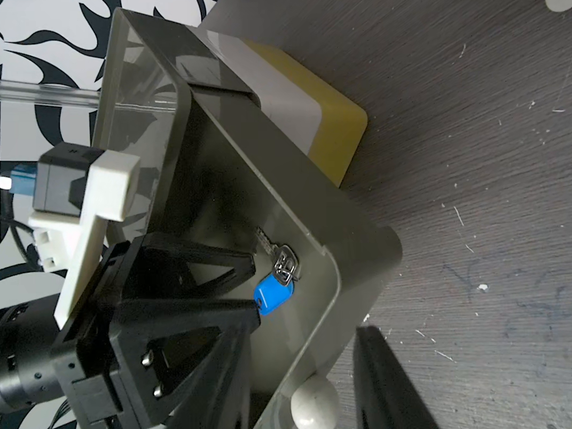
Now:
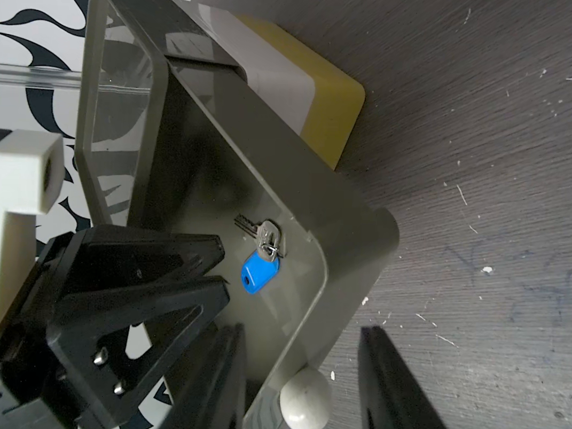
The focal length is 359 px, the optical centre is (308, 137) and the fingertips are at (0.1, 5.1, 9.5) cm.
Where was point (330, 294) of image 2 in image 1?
[340, 304]
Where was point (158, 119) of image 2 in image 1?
[180, 140]
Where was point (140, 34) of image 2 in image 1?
[164, 62]
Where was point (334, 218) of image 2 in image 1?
[344, 234]
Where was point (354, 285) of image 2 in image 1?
[360, 299]
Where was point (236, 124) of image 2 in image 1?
[251, 146]
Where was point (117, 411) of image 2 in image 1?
[153, 412]
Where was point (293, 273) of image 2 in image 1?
[302, 287]
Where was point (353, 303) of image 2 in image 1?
[357, 318]
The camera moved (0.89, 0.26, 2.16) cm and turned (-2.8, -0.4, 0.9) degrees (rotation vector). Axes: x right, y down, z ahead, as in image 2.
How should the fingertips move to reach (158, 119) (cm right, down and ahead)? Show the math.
Match in image 1: (180, 140)
Lens distortion: small
Without the rotation = (180, 140) rotated by (2.8, 0.4, -0.9) degrees = (183, 124)
Parallax in x = 183 − 158 = 25 px
Pixels from centre = 183 − 308 = -125 px
Depth = (focal length × move right − pixels from centre × move ahead) / parallax = (359 × 0.89 − (-125) × 2.16) / 25 = (319.51 − (-270)) / 25 = 589.51 / 25 = 23.6 cm
Right of the camera = (x − centre x) × depth / focal length = (158 − 308) × 23.6 / 359 = -9.9 cm
Down from the camera = (y − centre y) × depth / focal length = (119 − 137) × 23.6 / 359 = -1.2 cm
From the fingertips = (right, down, depth) − fingertips = (-9.9, -1.2, 23.6) − (0.1, 5.1, 9.5) = (-10.0, -6.3, 14.1) cm
Would closing now pinch that exact spot? no
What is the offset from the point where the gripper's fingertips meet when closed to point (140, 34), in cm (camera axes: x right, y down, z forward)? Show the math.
Match in image 1: (164, 62)
Lens distortion: small
Without the rotation = (164, 62) rotated by (2.8, 0.4, -0.9) degrees = (164, 46)
Parallax in x = 164 − 140 = 24 px
Pixels from centre = 164 − 308 = -144 px
Depth = (focal length × move right − pixels from centre × move ahead) / parallax = (359 × 0.89 − (-144) × 2.16) / 24 = (319.51 − (-311.04)) / 24 = 630.55 / 24 = 26.3 cm
Right of the camera ≈ -12.2 cm
Down from the camera ≈ -7.0 cm
From the fingertips = (right, down, depth) − fingertips = (-12.2, -7.0, 26.3) − (0.1, 5.1, 9.5) = (-12.3, -12.1, 16.8) cm
Would closing now pinch that exact spot? no
